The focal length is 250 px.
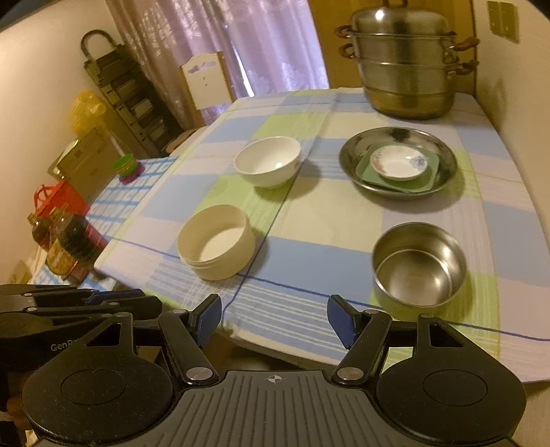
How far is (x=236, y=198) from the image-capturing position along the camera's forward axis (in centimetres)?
49.1

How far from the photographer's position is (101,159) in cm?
145.3

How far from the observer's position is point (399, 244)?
0.991 ft

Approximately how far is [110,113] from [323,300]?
7.584 feet

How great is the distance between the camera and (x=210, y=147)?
67.6 centimetres

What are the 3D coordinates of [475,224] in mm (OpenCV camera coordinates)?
(302, -20, 297)

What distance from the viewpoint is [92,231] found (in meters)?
0.836

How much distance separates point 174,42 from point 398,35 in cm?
195.2

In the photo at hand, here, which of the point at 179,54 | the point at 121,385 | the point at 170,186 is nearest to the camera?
the point at 121,385

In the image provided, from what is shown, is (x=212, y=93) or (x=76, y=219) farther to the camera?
(x=212, y=93)

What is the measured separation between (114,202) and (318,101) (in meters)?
1.251

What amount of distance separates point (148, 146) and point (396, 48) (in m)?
2.278

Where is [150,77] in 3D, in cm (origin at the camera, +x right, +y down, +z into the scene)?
(-118.1, -153.1, 190.6)

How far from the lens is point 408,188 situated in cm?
37.4

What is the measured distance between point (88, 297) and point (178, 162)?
593mm

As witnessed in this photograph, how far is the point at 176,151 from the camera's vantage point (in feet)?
5.041

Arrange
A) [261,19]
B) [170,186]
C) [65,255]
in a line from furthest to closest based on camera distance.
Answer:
[261,19] > [65,255] > [170,186]

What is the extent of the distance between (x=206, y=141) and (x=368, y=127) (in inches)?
18.18

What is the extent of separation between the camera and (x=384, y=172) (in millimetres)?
408

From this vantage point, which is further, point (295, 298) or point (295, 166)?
point (295, 166)

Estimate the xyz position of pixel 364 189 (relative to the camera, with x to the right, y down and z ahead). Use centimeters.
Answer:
(15.1, -7.9, 40.7)

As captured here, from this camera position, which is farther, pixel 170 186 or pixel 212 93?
pixel 212 93

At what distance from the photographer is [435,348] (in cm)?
6.1
